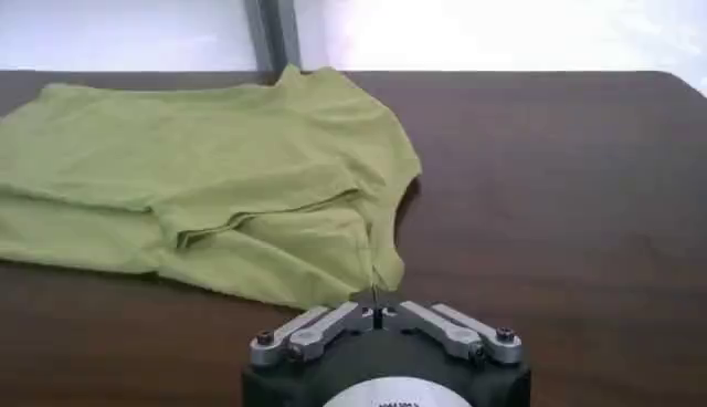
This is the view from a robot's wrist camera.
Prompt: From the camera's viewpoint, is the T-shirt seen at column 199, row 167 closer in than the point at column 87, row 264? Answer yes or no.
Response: no

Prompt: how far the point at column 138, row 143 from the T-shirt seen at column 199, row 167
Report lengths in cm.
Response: around 11.4 cm

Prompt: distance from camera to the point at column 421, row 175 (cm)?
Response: around 36.7 cm

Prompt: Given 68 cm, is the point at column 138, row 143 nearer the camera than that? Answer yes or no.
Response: yes

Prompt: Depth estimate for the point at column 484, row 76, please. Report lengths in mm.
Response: around 555 mm

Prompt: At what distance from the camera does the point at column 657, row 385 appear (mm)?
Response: around 206 mm

